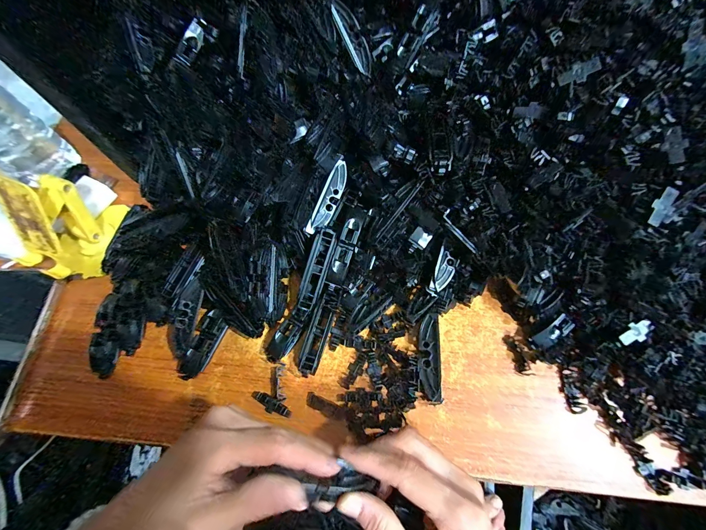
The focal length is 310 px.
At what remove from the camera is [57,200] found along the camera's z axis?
290mm

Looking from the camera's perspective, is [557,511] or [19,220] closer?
[19,220]

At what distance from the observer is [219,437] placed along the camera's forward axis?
0.547 feet

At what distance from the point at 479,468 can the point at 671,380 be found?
166mm

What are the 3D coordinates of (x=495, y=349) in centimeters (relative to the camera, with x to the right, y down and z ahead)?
(13.1, 7.8, 28.1)

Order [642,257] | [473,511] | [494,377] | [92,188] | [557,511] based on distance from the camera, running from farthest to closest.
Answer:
[557,511], [92,188], [494,377], [642,257], [473,511]

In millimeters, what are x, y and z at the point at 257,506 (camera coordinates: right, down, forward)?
(-51, 129, 164)

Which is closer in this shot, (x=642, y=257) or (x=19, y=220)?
(x=642, y=257)

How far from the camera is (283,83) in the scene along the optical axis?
0.308 meters

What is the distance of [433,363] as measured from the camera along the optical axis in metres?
0.264

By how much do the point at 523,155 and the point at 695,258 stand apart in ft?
0.472

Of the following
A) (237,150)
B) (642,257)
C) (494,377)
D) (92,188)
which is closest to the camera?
(642,257)

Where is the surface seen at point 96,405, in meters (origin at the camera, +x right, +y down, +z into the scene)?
(-0.239, 0.131, 0.285)

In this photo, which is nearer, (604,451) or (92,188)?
(604,451)

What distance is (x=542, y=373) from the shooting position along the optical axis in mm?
270

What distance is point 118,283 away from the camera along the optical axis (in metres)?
0.308

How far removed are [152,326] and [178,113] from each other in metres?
0.217

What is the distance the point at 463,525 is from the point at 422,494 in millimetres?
24

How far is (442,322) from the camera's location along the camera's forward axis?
0.956 feet

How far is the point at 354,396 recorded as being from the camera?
27.0 cm

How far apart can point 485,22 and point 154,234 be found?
1.269 feet

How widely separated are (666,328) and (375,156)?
0.879 feet

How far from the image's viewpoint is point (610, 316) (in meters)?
0.242
